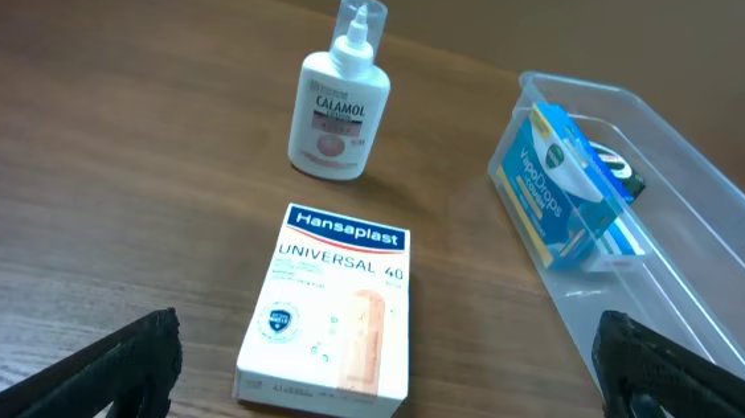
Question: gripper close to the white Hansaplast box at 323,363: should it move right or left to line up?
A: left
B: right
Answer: A

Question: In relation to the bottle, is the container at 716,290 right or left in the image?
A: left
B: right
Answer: B

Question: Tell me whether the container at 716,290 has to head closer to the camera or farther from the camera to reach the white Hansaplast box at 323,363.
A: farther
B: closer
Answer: B

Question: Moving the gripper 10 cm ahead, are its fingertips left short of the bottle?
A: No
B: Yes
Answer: B

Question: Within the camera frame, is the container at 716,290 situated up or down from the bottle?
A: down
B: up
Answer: A

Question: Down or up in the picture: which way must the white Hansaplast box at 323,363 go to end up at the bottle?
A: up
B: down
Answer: A

